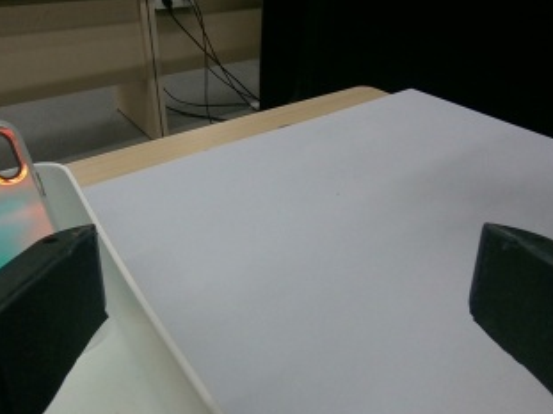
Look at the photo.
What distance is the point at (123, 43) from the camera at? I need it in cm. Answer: About 151.1 cm.
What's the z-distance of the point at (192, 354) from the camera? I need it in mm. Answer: About 246 mm.
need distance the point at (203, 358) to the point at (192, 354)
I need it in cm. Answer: About 0.8 cm.
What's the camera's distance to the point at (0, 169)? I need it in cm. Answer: About 22.7 cm.
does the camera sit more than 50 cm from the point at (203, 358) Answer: No.
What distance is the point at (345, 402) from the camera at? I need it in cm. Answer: About 23.0 cm.
